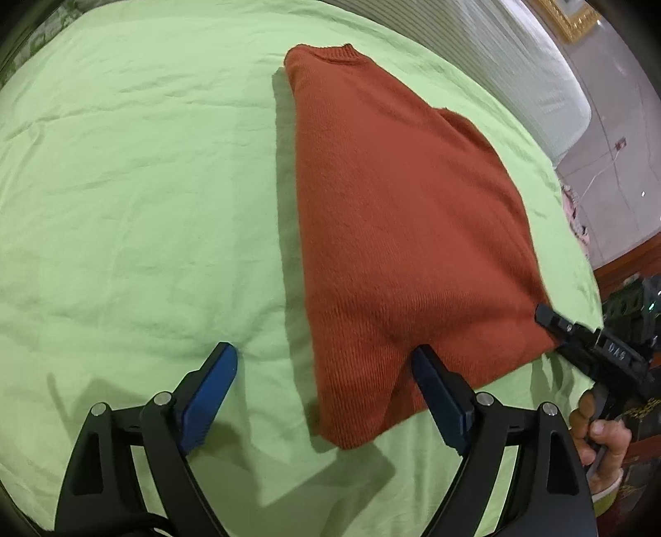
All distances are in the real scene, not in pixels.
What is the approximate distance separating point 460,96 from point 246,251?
441 mm

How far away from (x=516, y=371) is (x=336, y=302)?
217mm

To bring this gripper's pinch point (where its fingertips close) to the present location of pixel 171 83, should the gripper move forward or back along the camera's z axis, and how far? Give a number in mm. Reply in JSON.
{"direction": "forward", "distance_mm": 29}

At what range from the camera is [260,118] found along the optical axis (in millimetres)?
172

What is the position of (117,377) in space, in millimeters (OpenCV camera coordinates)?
(-108, 55, 91)

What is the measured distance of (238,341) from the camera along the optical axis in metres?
0.124

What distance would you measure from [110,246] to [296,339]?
0.125 m

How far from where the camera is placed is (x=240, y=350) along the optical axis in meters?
0.123

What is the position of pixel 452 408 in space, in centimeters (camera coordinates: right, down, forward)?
(4.5, 4.8, 7.2)

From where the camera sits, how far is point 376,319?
0.112 metres

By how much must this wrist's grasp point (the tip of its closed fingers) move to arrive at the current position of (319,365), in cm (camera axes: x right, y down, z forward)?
(-0.2, 0.8, -1.9)

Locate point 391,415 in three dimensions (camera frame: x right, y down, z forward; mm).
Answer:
(37, 80, 122)

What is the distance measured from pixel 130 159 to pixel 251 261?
0.123m

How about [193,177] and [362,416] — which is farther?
[193,177]

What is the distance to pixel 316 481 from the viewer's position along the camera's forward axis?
11.2 cm

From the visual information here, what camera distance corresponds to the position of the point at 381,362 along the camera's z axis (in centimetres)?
11.3

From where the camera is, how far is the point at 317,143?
0.133 metres

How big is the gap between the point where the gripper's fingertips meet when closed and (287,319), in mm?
23

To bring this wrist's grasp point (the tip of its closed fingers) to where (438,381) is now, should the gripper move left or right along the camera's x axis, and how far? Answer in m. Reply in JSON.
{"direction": "right", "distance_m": 0.046}

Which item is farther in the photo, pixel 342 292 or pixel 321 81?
pixel 321 81

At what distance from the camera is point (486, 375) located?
15.0 cm

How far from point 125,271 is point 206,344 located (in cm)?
6.3

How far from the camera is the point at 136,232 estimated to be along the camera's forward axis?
118mm

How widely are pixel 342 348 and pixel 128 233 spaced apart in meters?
0.136
